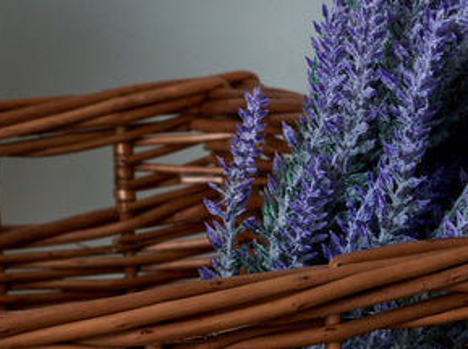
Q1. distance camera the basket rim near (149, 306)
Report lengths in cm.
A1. approximately 60.6 centimetres

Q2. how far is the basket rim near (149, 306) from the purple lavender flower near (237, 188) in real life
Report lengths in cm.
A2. approximately 8.7 centimetres

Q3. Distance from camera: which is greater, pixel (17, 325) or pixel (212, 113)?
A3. pixel (212, 113)

